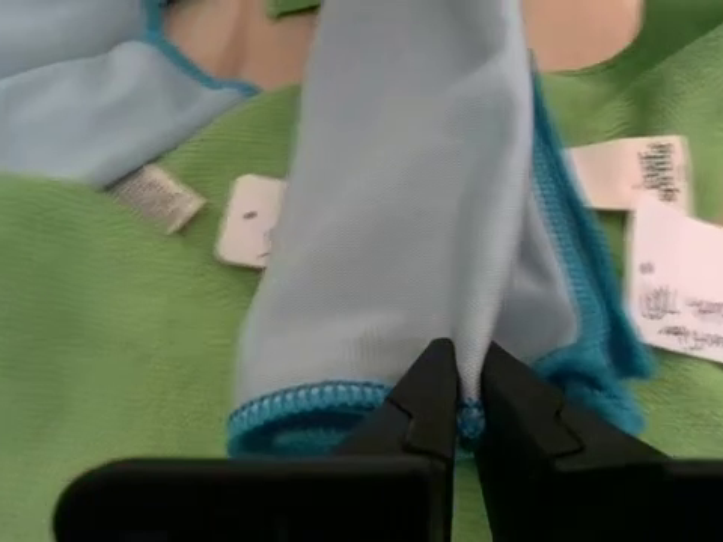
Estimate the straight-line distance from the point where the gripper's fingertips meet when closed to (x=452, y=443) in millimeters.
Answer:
46

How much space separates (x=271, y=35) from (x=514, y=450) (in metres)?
0.212

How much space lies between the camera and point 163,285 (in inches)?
5.72

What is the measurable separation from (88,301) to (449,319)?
0.100 metres

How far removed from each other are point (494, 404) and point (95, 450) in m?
0.102

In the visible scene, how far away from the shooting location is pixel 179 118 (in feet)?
0.587

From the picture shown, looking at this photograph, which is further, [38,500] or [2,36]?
[2,36]

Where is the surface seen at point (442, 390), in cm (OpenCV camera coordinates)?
(1.3, 1.9, 7.6)

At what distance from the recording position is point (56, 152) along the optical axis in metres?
0.172

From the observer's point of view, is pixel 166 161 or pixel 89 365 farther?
pixel 166 161

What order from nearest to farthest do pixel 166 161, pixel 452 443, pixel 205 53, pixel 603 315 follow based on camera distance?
1. pixel 452 443
2. pixel 603 315
3. pixel 166 161
4. pixel 205 53

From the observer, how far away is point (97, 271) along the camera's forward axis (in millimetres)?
144

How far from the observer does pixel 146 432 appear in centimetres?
12.6

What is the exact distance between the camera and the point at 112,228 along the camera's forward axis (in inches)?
5.88

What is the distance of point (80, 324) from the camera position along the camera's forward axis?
0.139 m

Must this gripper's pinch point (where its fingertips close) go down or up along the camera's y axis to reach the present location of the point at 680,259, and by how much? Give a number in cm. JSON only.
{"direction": "up", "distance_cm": 2.2}

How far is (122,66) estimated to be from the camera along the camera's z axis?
19.0 centimetres

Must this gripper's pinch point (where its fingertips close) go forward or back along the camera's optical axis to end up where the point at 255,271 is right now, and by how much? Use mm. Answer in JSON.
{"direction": "forward", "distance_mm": 42}

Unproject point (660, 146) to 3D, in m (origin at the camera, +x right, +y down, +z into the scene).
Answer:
(0.091, -0.038, 0.139)

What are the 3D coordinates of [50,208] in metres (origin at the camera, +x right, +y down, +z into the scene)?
(-0.086, -0.017, 0.144)

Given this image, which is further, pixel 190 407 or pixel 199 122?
pixel 199 122

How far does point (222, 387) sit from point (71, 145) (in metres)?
0.105

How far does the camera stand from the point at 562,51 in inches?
8.39

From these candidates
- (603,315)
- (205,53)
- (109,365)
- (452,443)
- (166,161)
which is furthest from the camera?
(205,53)

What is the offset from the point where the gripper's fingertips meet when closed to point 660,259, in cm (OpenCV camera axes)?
(6.0, -2.2, 1.8)

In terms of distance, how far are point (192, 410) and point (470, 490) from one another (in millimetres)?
72

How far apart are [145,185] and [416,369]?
0.120 meters
